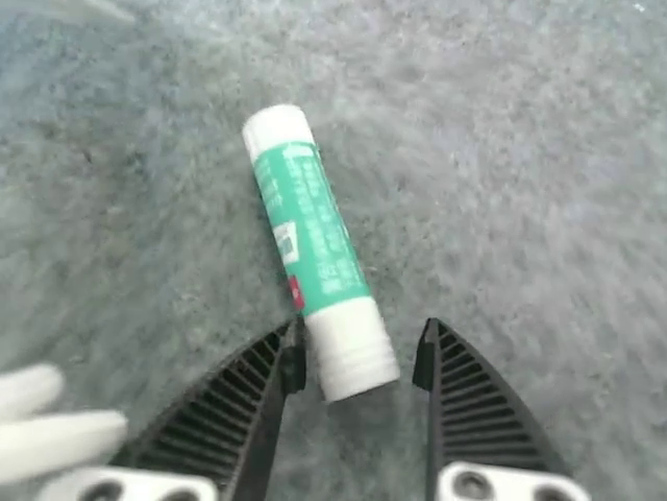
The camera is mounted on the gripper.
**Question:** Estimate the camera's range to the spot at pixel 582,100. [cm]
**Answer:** around 18.9 cm

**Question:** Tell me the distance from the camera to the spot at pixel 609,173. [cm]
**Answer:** around 17.7 cm

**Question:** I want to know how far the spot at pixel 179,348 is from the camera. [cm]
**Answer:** around 15.3 cm

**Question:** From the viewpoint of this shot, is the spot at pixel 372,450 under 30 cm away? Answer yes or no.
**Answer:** yes

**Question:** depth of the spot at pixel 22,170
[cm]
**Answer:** around 17.6 cm

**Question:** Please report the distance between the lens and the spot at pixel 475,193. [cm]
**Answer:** around 17.4 cm

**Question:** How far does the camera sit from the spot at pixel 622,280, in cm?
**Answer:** around 16.2 cm

